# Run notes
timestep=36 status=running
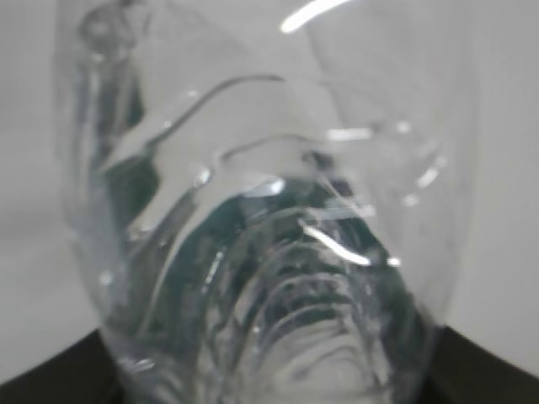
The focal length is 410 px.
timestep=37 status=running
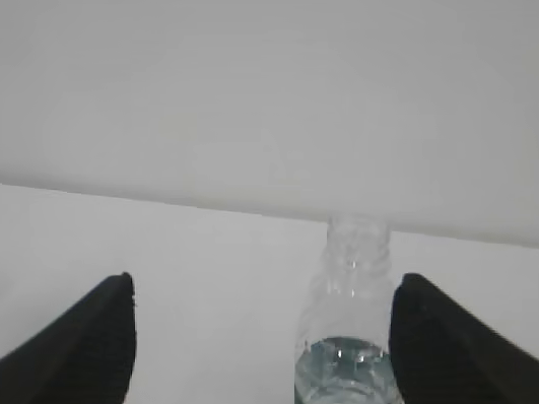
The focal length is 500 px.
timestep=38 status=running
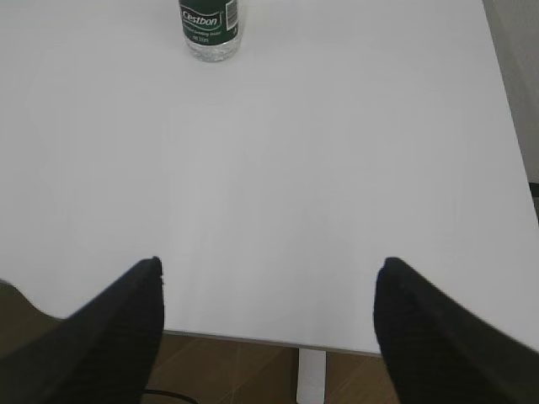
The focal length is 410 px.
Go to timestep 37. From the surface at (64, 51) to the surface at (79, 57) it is two centimetres.
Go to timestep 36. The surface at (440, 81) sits thirty-five centimetres from the camera.
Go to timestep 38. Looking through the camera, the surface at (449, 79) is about forty-five centimetres away.
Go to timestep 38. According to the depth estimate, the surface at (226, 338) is thirty-one centimetres from the camera.
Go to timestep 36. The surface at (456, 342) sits eight centimetres from the camera.
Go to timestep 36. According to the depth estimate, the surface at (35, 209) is twenty-one centimetres from the camera.
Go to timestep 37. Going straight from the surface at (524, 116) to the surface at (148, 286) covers thirty-eight centimetres.
